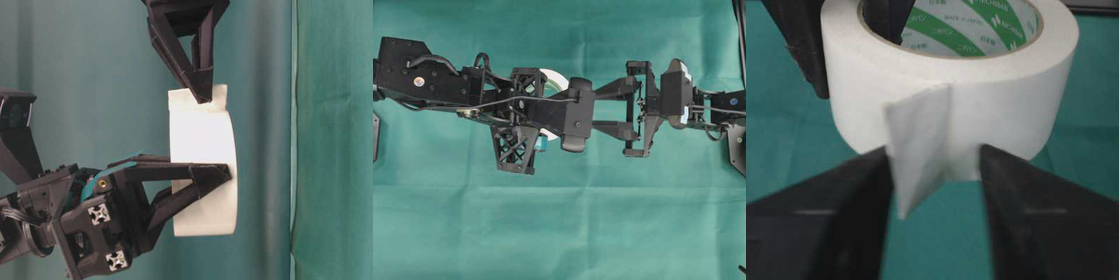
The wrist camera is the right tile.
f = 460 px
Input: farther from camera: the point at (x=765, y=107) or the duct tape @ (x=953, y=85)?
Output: The point at (x=765, y=107)
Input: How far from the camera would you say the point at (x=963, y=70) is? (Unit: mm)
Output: Around 157 millimetres
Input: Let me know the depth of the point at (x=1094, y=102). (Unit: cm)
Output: Around 50 centimetres
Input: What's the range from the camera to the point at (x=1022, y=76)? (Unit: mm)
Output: Around 158 millimetres
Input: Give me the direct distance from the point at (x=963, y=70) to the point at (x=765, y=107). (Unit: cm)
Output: Around 35 centimetres
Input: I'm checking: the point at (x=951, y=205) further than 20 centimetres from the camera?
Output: Yes
